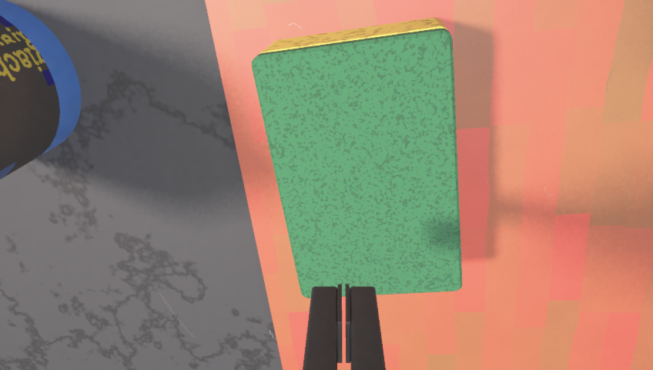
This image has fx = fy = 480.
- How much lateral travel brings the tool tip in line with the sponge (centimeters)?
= right: 0.8
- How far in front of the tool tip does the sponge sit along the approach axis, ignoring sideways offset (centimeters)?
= 4.9
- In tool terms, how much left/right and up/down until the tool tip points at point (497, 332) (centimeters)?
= right: 7.5, then down: 7.2
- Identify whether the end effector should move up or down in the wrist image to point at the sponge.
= up
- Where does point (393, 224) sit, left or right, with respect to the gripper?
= right
